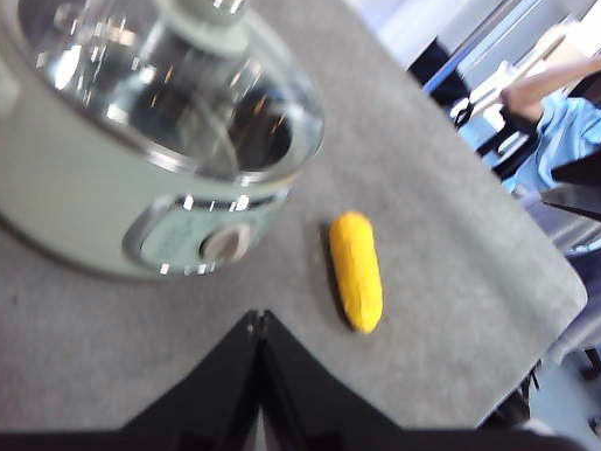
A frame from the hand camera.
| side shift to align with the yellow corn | Right 9.4 cm |
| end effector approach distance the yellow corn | 38.1 cm |
